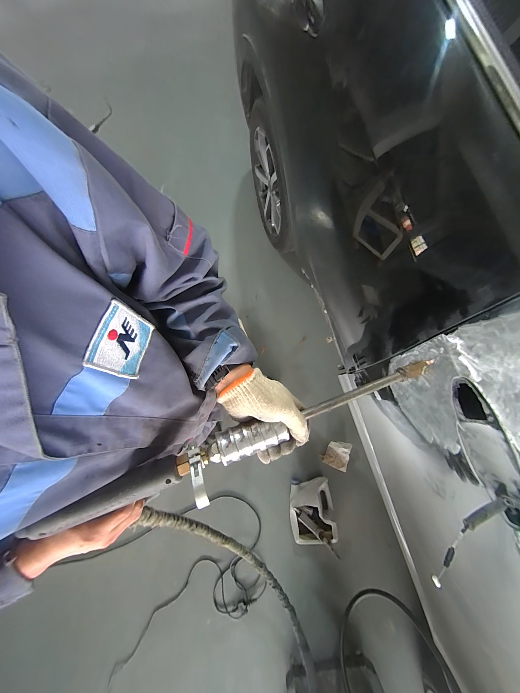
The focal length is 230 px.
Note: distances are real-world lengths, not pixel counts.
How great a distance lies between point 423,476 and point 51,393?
2.503 feet

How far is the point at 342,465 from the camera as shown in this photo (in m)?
1.373

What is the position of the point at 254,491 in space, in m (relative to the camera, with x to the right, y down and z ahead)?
(-0.031, 0.874, 1.394)

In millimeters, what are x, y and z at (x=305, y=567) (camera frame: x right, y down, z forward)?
(257, 1249, 1313)

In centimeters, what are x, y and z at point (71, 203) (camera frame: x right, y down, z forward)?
(-12.0, -9.1, 14.8)

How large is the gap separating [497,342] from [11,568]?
2.393 feet

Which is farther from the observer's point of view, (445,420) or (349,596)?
(349,596)

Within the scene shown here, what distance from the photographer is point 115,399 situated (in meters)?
0.236

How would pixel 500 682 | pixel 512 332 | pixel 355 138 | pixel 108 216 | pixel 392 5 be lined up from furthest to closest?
pixel 355 138 > pixel 500 682 > pixel 392 5 > pixel 512 332 > pixel 108 216

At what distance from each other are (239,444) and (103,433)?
16.2 cm

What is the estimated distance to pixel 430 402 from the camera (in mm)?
486

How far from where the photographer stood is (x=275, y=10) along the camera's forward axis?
3.927 ft

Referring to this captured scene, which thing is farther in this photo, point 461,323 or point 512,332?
point 461,323

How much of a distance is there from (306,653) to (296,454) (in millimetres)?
756

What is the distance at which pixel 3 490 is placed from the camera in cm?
17.5

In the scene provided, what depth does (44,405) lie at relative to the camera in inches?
7.24

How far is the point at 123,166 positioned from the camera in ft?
0.638

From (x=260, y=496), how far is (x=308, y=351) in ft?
3.054

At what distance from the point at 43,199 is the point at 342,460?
1570mm

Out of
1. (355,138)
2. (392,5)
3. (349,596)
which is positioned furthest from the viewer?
(349,596)

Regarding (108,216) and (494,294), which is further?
(494,294)

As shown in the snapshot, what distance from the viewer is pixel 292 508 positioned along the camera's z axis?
1290 millimetres

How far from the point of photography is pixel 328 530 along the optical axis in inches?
50.22
